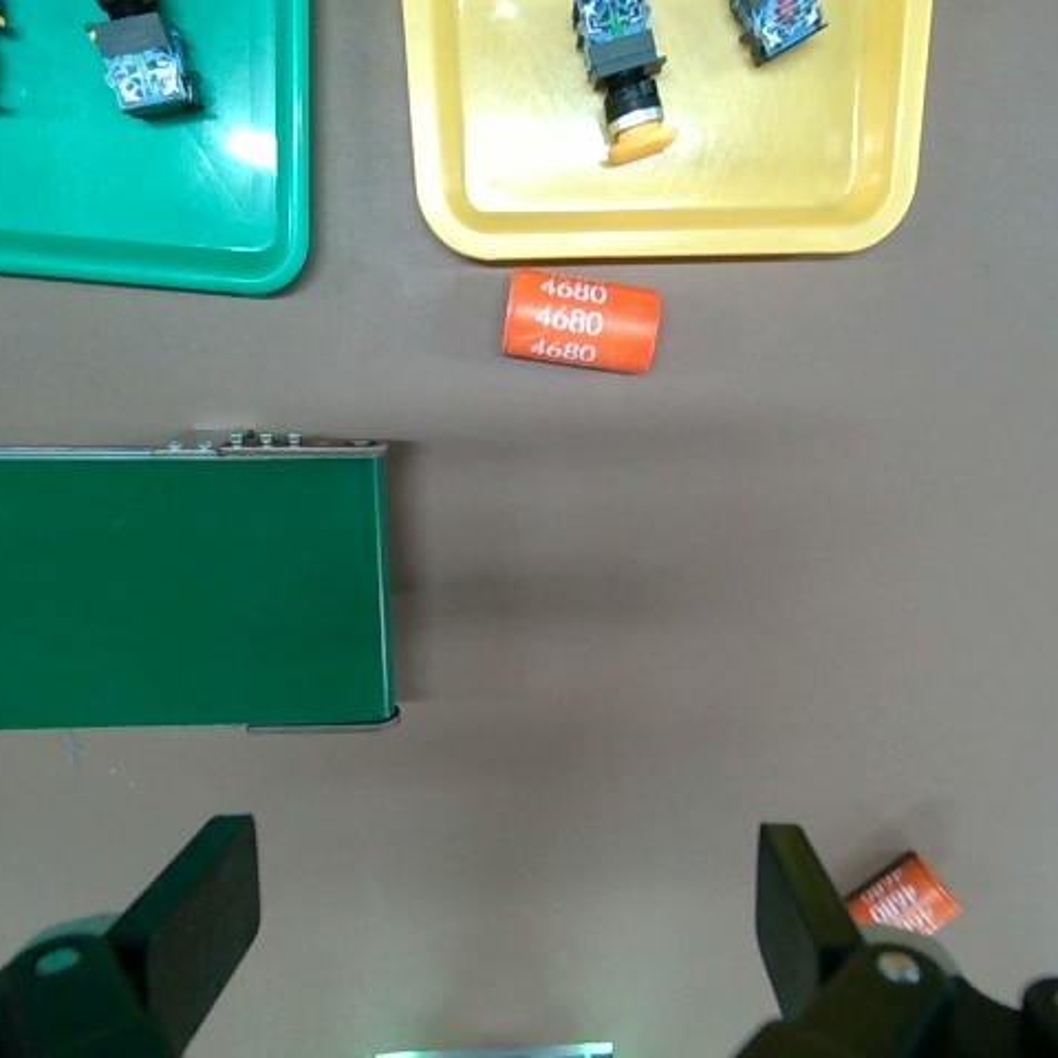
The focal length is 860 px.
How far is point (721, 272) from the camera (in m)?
0.485
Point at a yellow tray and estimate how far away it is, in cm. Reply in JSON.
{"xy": [794, 159], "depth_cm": 47.1}
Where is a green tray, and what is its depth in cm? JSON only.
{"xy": [45, 181], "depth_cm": 44.5}
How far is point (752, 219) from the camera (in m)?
0.469
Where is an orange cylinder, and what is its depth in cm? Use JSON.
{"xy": [569, 320], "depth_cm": 45.8}
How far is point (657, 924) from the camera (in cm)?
61.0
